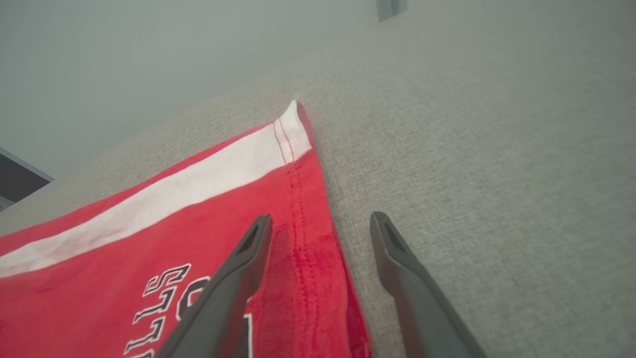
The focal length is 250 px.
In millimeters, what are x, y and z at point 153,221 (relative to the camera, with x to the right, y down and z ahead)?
(-99, 26, 146)

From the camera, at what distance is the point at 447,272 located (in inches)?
3.56

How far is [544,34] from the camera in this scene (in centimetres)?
14.3

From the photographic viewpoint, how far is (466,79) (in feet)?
0.47

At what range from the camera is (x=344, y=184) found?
0.428 ft

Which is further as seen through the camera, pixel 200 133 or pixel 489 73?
pixel 200 133

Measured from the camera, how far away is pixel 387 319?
87 millimetres

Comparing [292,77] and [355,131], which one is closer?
[355,131]

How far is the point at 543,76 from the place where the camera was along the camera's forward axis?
0.13 meters

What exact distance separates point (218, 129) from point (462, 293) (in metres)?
0.20

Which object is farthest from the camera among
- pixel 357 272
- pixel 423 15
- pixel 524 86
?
pixel 423 15

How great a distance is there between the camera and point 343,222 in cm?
11.7

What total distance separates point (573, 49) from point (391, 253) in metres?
0.16

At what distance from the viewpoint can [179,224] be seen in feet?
0.44

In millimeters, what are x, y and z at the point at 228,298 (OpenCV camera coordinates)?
(-24, 33, 65)

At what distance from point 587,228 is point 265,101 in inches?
8.20

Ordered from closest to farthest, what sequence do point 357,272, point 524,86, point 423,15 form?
point 357,272, point 524,86, point 423,15

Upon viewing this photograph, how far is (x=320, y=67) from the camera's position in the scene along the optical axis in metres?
0.21

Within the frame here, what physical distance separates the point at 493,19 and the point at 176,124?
291 mm

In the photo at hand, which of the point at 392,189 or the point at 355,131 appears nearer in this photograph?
the point at 392,189

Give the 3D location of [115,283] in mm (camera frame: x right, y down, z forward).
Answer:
(-107, 56, 127)

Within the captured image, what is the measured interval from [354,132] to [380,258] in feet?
0.29

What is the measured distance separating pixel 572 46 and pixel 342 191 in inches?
6.09
